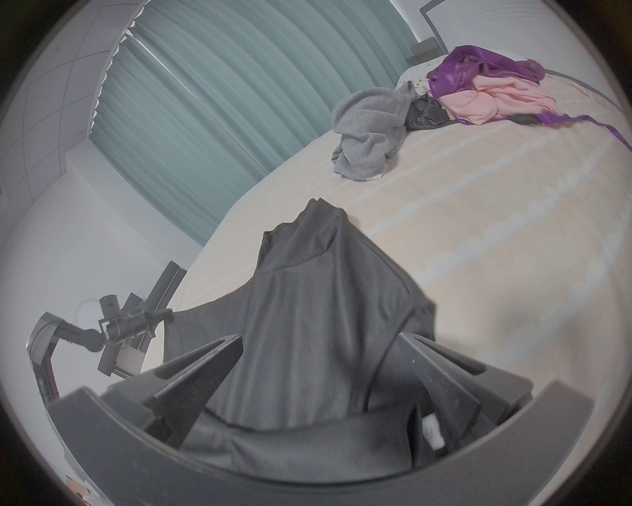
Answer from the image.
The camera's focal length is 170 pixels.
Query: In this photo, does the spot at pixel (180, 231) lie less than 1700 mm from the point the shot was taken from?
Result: no
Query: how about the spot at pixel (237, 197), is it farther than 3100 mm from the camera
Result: no
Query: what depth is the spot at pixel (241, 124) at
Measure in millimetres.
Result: roughly 1186 mm
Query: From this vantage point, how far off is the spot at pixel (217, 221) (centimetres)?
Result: roughly 203.3 cm
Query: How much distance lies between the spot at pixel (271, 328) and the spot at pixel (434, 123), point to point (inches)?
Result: roughly 17.8 in
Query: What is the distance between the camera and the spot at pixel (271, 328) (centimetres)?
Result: roughly 18.0 cm
